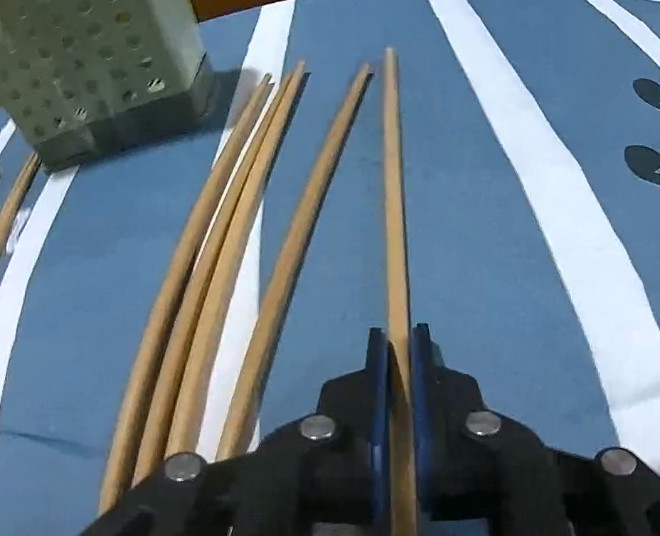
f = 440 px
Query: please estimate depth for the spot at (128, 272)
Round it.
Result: In this image, the depth of the spot at (128, 272) is roughly 17 centimeters.
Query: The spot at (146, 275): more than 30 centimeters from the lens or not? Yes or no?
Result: no
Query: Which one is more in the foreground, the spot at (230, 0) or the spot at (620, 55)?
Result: Of the spot at (230, 0) and the spot at (620, 55), nearest the camera position is the spot at (620, 55).
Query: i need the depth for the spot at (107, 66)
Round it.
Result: The scene depth at the spot at (107, 66) is 19 centimeters.
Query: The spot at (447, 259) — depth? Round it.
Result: The spot at (447, 259) has a depth from the camera of 15 centimeters.
